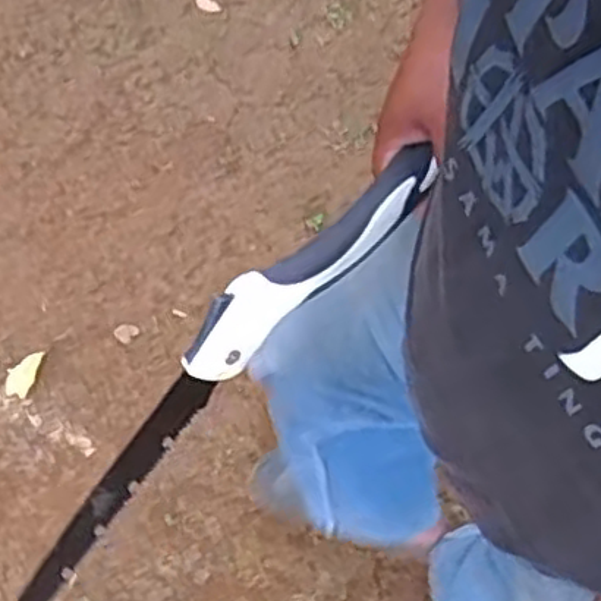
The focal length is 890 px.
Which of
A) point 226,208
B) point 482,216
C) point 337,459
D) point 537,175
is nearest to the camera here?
point 537,175

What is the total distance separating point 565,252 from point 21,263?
1.39m

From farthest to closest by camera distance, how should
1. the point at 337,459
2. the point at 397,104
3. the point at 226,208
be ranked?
the point at 226,208
the point at 337,459
the point at 397,104

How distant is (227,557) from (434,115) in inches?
35.58

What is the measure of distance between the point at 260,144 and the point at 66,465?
69.4cm

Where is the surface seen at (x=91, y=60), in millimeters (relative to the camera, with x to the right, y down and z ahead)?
(-408, -465, 1771)

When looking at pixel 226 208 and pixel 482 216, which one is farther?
pixel 226 208

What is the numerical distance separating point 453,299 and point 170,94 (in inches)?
57.73

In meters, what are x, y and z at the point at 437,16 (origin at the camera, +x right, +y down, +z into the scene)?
(0.082, -0.169, 0.551)

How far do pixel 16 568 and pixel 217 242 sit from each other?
63.8 cm

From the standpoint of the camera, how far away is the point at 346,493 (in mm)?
973

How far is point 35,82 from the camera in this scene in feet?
5.73

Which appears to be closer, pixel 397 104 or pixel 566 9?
pixel 566 9

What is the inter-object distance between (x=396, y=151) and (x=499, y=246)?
0.963 ft

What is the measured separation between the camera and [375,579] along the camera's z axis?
1.29 meters

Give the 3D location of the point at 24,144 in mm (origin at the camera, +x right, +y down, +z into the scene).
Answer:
(-514, -288, 1668)

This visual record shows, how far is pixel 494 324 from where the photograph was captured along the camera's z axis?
0.33m

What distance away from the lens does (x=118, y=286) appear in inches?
59.88

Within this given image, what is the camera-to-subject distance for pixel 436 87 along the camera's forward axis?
1.834 ft

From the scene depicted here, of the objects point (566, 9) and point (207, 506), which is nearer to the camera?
point (566, 9)

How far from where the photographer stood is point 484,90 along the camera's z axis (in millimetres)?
293

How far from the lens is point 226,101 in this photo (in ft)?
5.66

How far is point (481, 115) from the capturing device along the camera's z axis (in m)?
0.30
